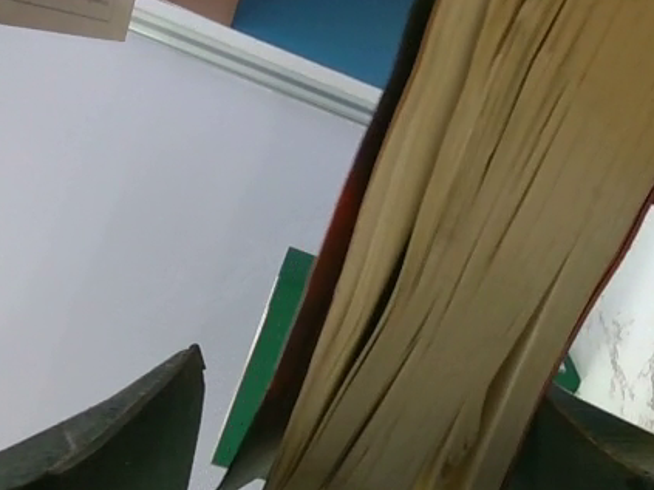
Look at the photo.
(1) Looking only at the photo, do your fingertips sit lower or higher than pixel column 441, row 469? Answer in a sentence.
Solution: In the photo, the fingertips appear higher than pixel column 441, row 469.
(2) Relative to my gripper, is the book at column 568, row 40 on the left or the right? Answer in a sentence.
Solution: To line up with the book at column 568, row 40, the gripper must shift right.
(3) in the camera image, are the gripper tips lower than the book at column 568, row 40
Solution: Yes.
